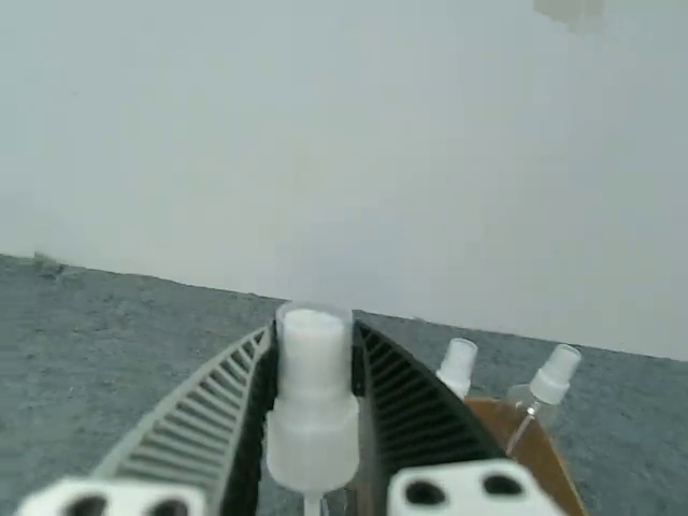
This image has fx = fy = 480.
Which is the far one, the point at (431, 39) or the point at (369, 228)?
The point at (369, 228) is farther.
How far into the scene is the point at (520, 271), counting from the camera?
Depth: 24.1 in.
So which is further, the point at (607, 464) or the point at (524, 481)?
The point at (607, 464) is further away.
Give an estimate of the distance between the point at (503, 185) and the point at (588, 37).
~6.4 in
Is the point at (588, 37) more distant from the camera than 8 in?
Yes
